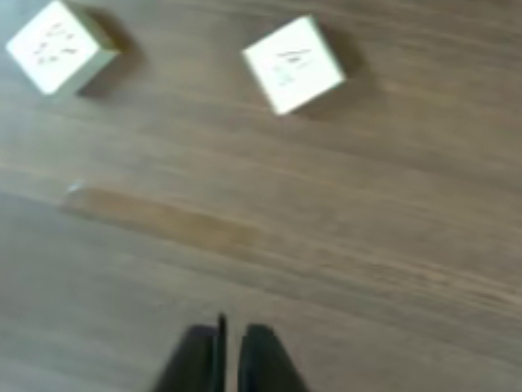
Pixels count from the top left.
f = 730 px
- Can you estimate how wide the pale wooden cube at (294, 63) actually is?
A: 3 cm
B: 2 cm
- A
